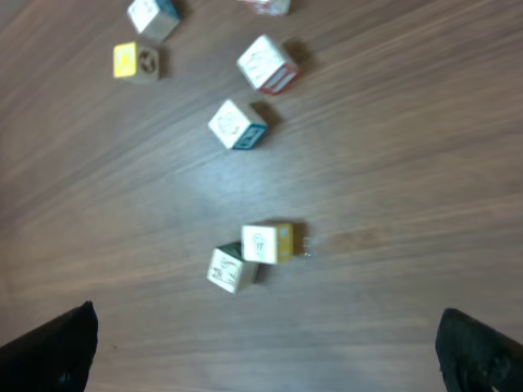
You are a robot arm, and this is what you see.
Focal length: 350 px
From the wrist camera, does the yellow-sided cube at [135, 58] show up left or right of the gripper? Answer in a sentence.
To bring the tool in line with the yellow-sided cube at [135, 58], nudge it left.
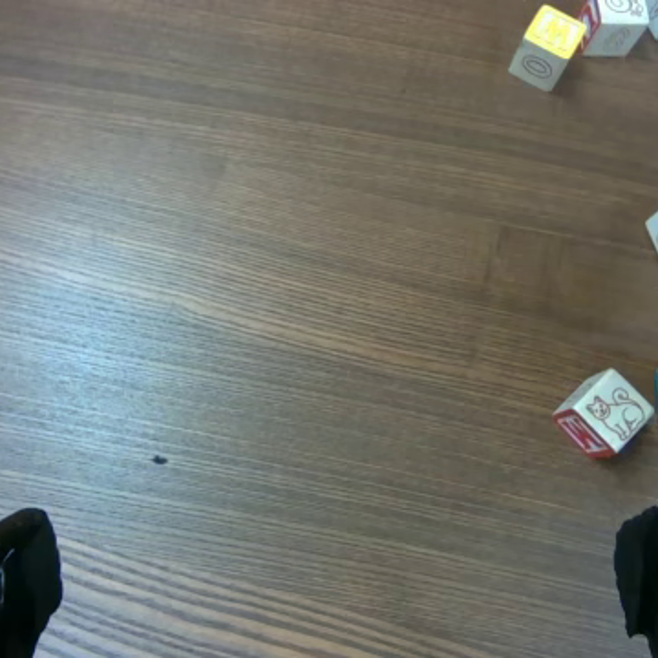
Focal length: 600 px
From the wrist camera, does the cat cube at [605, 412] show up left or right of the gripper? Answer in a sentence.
To bring the tool in line with the cat cube at [605, 412], nudge it right.
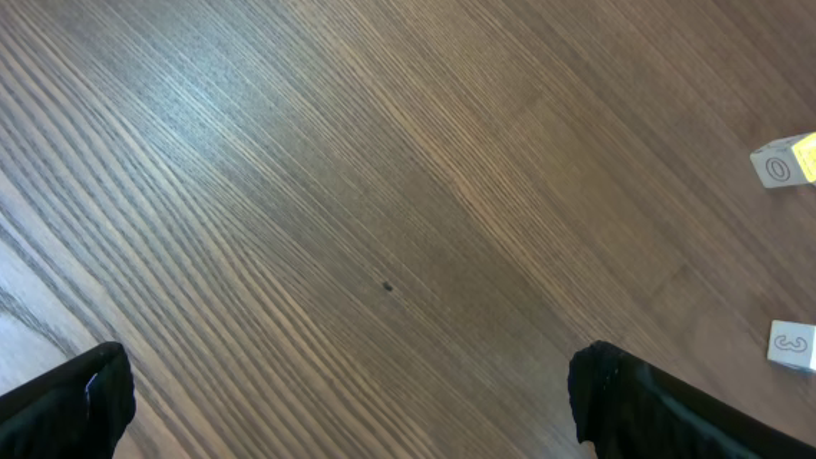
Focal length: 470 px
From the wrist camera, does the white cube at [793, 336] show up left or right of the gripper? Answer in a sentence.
To bring the tool in line with the white cube at [793, 336], nudge it right.
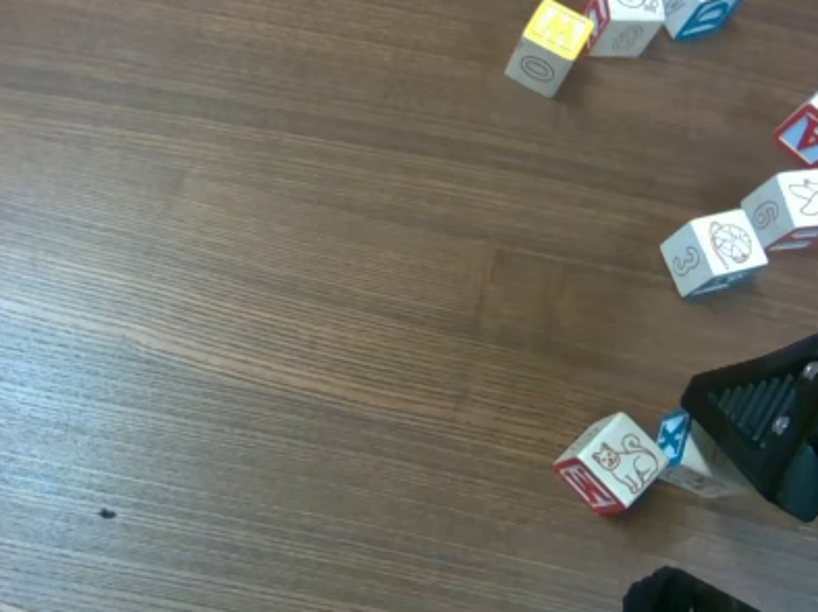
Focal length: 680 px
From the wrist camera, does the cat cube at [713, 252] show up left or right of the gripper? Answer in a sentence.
To bring the tool in line with the cat cube at [713, 252], nudge it right.
